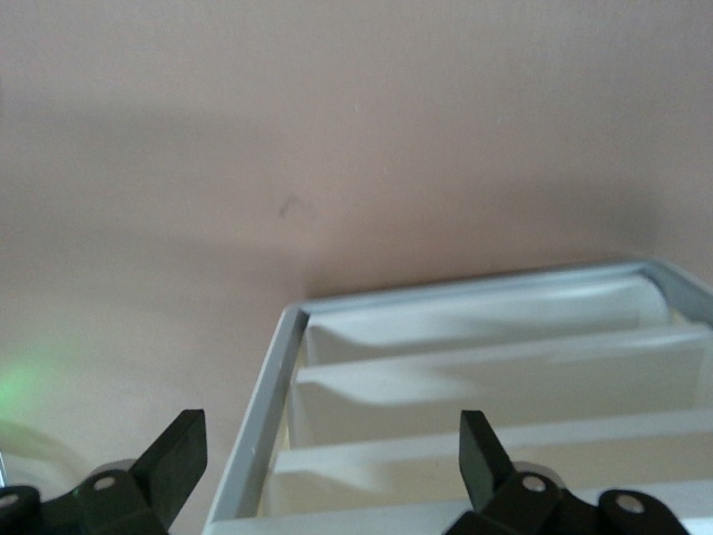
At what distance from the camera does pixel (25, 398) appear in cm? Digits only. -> 41.5
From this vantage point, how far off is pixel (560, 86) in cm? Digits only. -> 27.3
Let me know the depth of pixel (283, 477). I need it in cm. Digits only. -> 20.4
